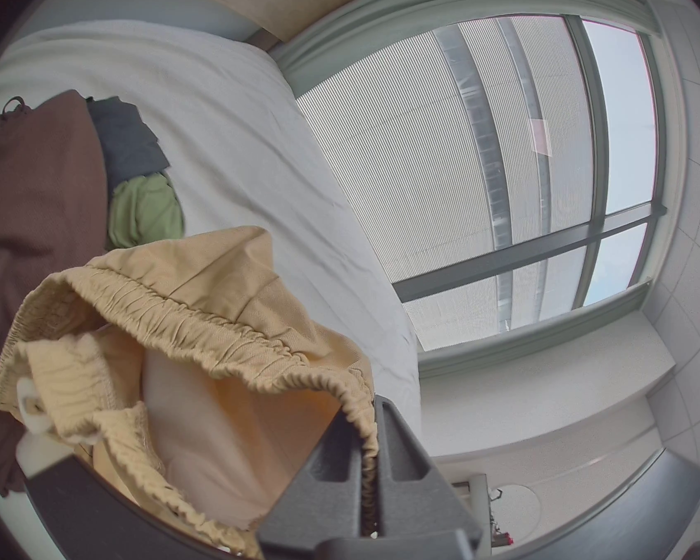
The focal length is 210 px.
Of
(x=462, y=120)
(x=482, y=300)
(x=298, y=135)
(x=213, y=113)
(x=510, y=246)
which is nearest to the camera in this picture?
(x=213, y=113)

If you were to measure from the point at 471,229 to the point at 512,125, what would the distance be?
66.8 cm

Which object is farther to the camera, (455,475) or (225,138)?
(455,475)

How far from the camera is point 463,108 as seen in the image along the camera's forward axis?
0.818 m

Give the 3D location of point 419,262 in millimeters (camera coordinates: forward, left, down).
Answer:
(1438, -481, -126)

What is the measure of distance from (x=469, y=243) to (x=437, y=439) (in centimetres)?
169.6

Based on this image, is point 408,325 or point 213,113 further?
point 408,325

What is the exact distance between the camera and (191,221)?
27.4 cm

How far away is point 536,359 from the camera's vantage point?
1.552 meters

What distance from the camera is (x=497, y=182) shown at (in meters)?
1.017

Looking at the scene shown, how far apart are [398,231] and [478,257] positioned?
61.9 cm

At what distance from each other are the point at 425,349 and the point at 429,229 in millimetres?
1144

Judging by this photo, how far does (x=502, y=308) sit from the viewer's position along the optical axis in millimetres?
1472

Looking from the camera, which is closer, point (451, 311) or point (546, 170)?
point (546, 170)

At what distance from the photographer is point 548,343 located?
1.483 metres

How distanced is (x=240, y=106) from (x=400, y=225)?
104.7cm

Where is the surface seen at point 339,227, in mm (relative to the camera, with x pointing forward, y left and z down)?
(814, 43, -200)

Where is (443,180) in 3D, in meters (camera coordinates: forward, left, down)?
(1.072, -0.513, -0.559)

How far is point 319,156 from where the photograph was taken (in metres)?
0.843

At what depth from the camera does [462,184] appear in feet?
3.496

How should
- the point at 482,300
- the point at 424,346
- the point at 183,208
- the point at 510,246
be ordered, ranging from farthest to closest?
the point at 424,346 > the point at 482,300 > the point at 510,246 > the point at 183,208

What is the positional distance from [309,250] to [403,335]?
0.936 metres

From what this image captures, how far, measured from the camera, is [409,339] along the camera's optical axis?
1.376m
